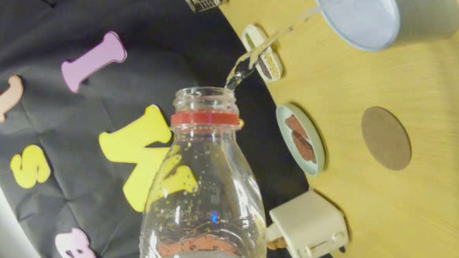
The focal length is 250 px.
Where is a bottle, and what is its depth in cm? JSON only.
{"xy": [204, 219], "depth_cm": 9.6}
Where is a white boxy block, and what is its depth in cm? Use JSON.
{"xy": [308, 227], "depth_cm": 53.0}
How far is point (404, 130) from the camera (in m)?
0.206
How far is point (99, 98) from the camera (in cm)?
86.0
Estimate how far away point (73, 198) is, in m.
0.987
